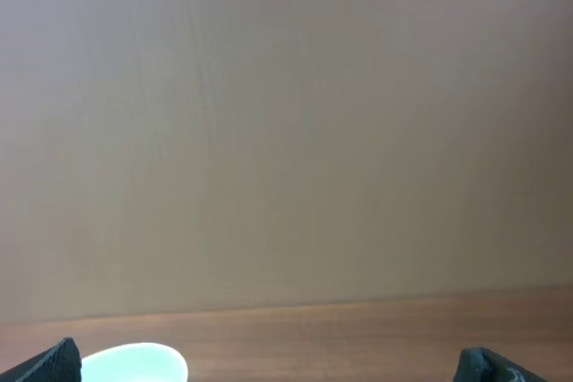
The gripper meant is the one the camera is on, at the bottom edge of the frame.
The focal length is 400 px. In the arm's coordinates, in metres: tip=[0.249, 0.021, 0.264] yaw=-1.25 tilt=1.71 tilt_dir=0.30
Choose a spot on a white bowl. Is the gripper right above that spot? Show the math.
White bowl: pixel (146, 366)
Where the gripper would land: below the picture
Error right in the picture ≈ -0.185 m
Error up in the picture ≈ 0.302 m
Picture right, in the arm's axes = (cos(yaw), sin(yaw)) = (cos(-1.25), sin(-1.25)) = (0.315, -0.949)
Picture up, in the arm's axes = (-sin(yaw), cos(yaw)) = (0.949, 0.315)
Move = error right × picture right + error up × picture up = -0.185 × (0.315, -0.949) + 0.302 × (0.949, 0.315) = (0.228, 0.271) m
Goal = tip + move = (0.249, 0.021) + (0.228, 0.271) = (0.477, 0.292) m
Distance to move = √(0.228² + 0.271²) = 0.354 m
Lined up (within 0.02 m)? 0.354 ≥ 0.02, so no
